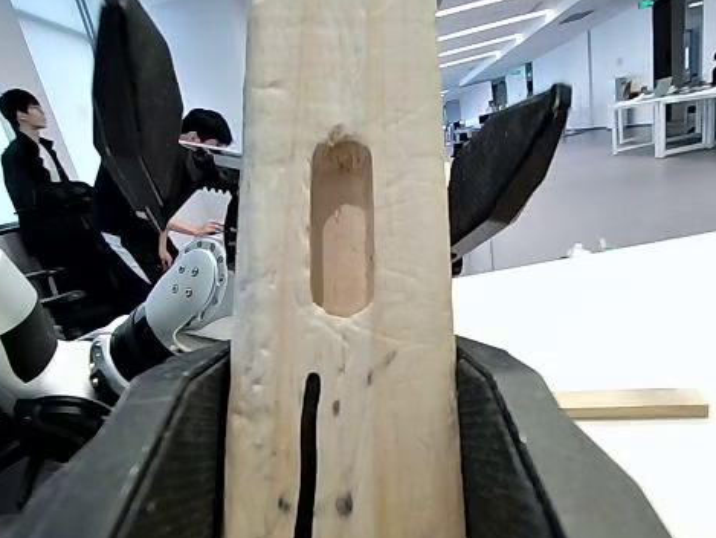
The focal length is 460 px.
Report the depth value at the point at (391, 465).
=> Roughly 7.1 cm from the viewpoint.
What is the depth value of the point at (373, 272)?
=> The camera is 8.2 cm from the point at (373, 272).
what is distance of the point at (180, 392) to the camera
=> That's 6.5 cm.
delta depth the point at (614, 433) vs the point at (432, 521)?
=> The point at (614, 433) sits 26.8 cm further back.
